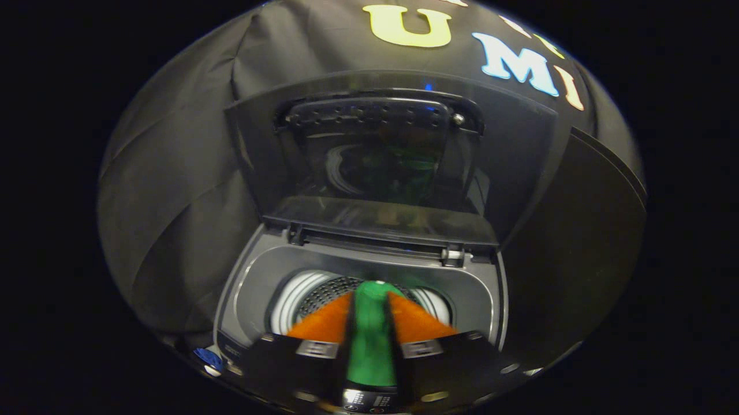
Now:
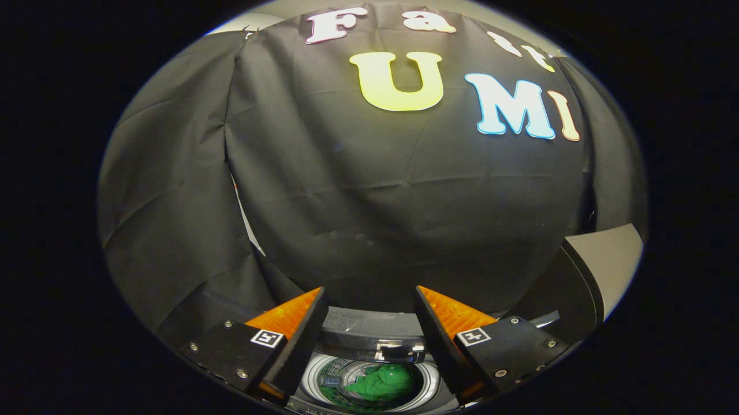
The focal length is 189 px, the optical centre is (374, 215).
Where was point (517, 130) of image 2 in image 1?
[521, 80]
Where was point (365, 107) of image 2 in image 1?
[373, 40]
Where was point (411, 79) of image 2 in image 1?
[420, 26]
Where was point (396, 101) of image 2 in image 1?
[404, 38]
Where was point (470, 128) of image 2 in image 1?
[475, 68]
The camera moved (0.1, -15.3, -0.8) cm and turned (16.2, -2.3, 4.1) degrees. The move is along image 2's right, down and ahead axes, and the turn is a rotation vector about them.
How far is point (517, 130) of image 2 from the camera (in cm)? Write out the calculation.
Match in image 1: (521, 80)
Lens distortion: too large to triangulate
Estimated depth ≈ 47.8 cm
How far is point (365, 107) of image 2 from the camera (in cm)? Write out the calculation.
Match in image 1: (373, 40)
Lens distortion: too large to triangulate
Estimated depth ≈ 52.1 cm
